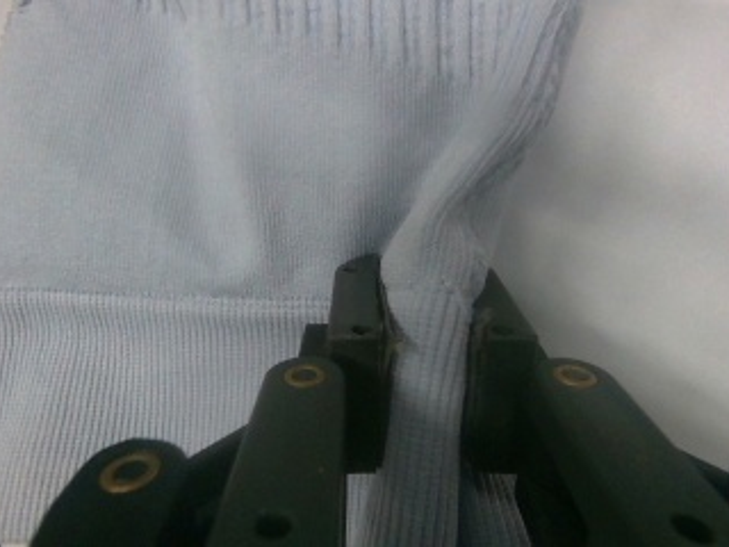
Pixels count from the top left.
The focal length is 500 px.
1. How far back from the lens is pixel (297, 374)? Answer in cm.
About 7.3 centimetres
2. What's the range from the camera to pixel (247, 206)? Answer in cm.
About 12.1 centimetres
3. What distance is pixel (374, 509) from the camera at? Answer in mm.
About 79 millimetres
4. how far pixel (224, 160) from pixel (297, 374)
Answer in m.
About 0.076 metres
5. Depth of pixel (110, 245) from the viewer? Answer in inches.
About 5.2 inches
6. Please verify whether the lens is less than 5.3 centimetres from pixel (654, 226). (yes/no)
No
